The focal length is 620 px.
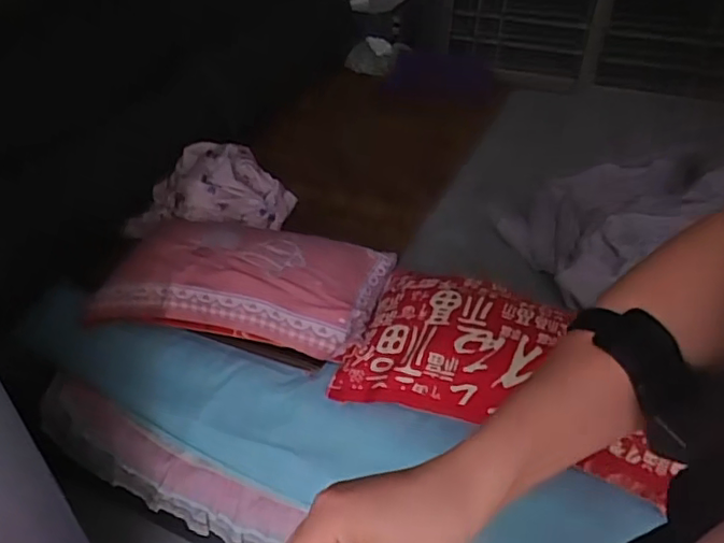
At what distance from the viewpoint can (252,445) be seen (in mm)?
1214

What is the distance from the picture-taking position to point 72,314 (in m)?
1.446

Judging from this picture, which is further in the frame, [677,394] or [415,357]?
[415,357]

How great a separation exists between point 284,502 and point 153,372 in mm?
437

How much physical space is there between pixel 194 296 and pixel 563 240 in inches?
42.39

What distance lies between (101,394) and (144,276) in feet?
0.935

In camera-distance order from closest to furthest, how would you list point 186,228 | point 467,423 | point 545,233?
point 467,423, point 186,228, point 545,233

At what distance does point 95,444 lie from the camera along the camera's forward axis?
1.320m

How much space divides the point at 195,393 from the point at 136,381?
155mm

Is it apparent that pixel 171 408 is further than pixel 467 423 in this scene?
Yes

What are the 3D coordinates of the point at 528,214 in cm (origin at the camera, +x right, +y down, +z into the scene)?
(47.9, -16.3, 182.7)

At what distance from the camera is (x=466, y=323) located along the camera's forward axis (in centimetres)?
125.0

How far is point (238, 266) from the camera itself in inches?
55.69

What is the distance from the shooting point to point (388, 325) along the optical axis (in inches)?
50.49

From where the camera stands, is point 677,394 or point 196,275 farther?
point 196,275

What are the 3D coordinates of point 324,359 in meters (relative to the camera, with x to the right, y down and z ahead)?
(-0.081, 0.189, 1.316)

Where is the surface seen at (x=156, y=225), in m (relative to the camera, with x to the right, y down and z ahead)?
(-0.584, -0.131, 1.730)

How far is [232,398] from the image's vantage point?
49.74 inches

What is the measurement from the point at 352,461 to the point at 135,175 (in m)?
1.275

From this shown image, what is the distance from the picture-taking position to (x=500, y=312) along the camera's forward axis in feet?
4.133

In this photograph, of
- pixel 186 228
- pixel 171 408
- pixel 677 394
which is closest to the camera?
pixel 677 394

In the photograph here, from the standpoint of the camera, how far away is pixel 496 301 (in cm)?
128.5

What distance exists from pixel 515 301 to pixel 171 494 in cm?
81.2
